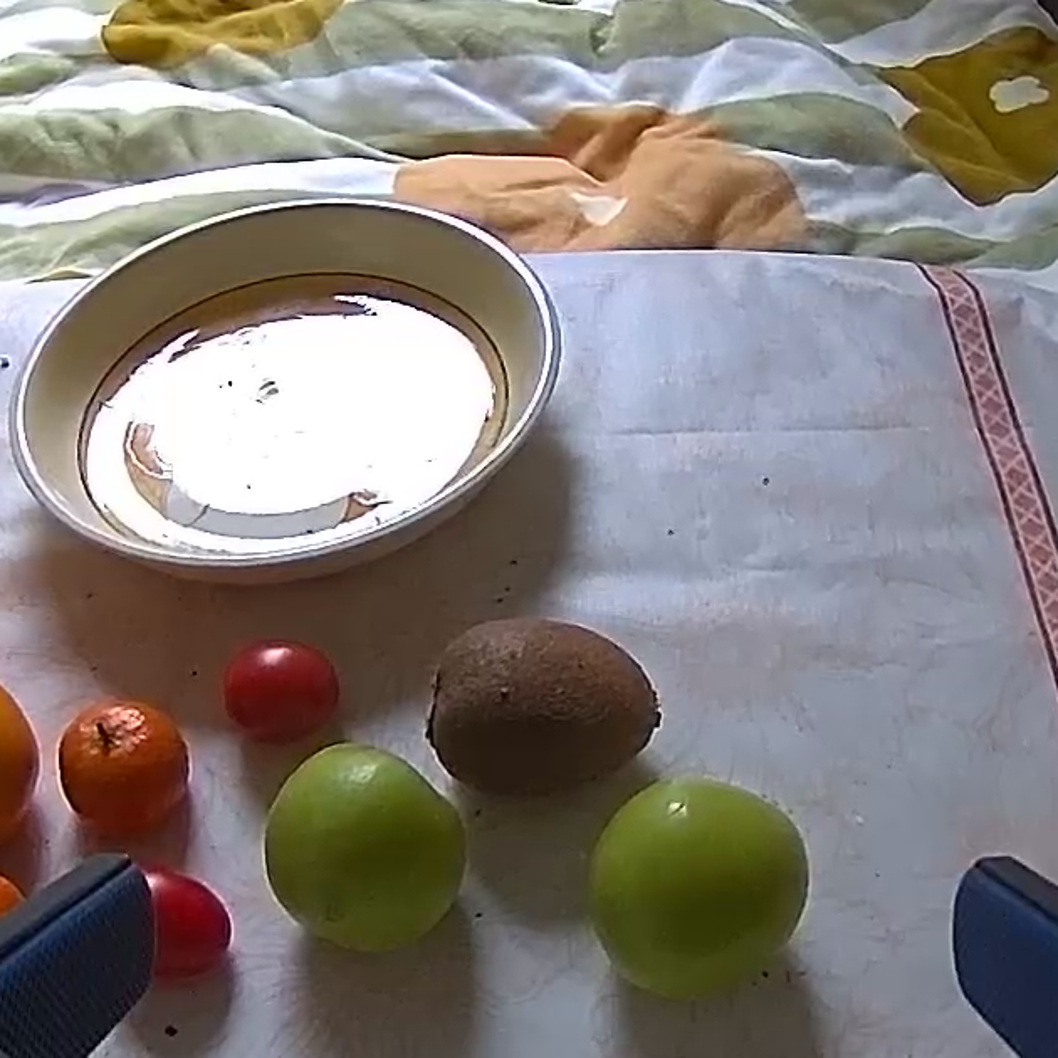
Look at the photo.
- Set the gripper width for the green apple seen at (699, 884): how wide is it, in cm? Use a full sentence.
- Edge to edge, the green apple seen at (699, 884) spans 5.4 cm.
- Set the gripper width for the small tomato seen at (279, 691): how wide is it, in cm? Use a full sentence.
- Edge to edge, the small tomato seen at (279, 691) spans 3.5 cm.
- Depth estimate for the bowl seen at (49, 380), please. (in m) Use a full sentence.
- The z-distance from the camera to the bowl seen at (49, 380) is 0.443 m.
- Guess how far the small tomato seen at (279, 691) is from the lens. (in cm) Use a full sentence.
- Relative to the camera, the small tomato seen at (279, 691) sits at a depth of 35.9 cm.
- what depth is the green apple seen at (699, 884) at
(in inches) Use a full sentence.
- Looking through the camera, the green apple seen at (699, 884) is about 11.4 in away.
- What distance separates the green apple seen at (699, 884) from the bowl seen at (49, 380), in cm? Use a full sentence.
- The vector from the green apple seen at (699, 884) to the bowl seen at (49, 380) has a length of 30.8 cm.
